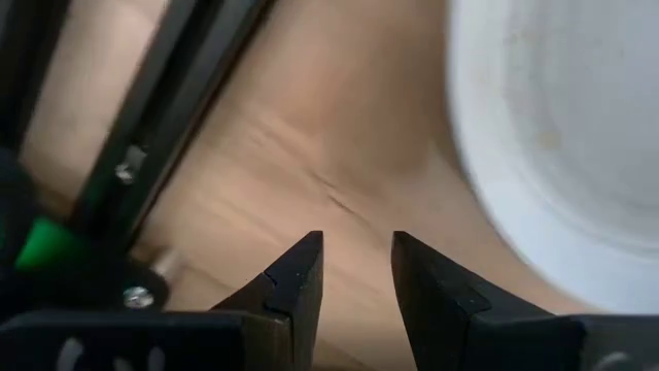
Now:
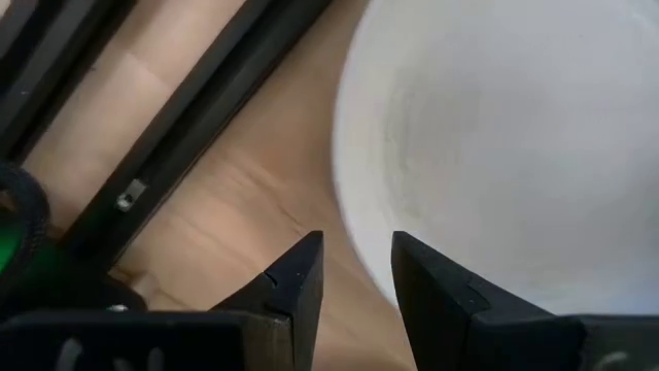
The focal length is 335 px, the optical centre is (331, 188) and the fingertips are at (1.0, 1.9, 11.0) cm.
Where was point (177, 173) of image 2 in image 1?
[178, 135]
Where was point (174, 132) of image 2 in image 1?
[167, 83]
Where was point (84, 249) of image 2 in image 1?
[95, 228]
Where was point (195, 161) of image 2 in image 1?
[198, 120]
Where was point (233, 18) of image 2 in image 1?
out of view
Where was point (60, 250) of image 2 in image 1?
[69, 230]
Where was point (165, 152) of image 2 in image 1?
[159, 110]
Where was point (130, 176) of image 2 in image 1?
[124, 143]
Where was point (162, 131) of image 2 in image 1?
[151, 82]
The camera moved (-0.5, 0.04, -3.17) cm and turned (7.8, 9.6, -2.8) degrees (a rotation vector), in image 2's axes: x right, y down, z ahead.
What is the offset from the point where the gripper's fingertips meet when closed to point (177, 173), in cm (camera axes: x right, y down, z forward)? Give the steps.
In image 1: (178, 135)
Lens distortion: small
Corrected for the turn = (178, 135) rotated by (-7.8, -9.6, 2.8) degrees = (109, 169)
Parallax in x = 109 - 177 = -68 px
Pixels from centre = 109 - 331 = -222 px
Depth = (focal length * move right - pixels from centre * move ahead) / parallax = (335 * (-0.5) - (-222) * (-3.17)) / (-68) = (-167.5 - 703.74) / (-68) = -871.24 / (-68) = 12.8 cm
Right of the camera = (x - centre x) * depth / focal length = (177 - 331) * 12.8 / 335 = -5.9 cm
Down from the camera = (y - centre y) * depth / focal length = (173 - 188) * 12.8 / 335 = -0.6 cm
From the fingertips = (right, down, depth) - fingertips = (-5.9, -0.6, 12.8) - (1.0, 1.9, 11.0) = (-6.9, -2.5, 1.8) cm
Between the fingers? no
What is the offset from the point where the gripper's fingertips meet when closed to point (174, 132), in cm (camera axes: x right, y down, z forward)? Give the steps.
In image 1: (167, 83)
Lens distortion: small
Corrected for the turn = (167, 83) rotated by (-7.8, -9.6, 2.8) degrees = (103, 114)
Parallax in x = 103 - 174 = -71 px
Pixels from centre = 103 - 331 = -228 px
Depth = (focal length * move right - pixels from centre * move ahead) / parallax = (335 * (-0.5) - (-228) * (-3.17)) / (-71) = (-167.5 - 722.76) / (-71) = -890.26 / (-71) = 12.5 cm
Right of the camera = (x - centre x) * depth / focal length = (174 - 331) * 12.5 / 335 = -5.9 cm
Down from the camera = (y - centre y) * depth / focal length = (132 - 188) * 12.5 / 335 = -2.1 cm
From the fingertips = (right, down, depth) - fingertips = (-5.9, -2.1, 12.5) - (1.0, 1.9, 11.0) = (-6.9, -4.0, 1.5) cm
Between the fingers? no
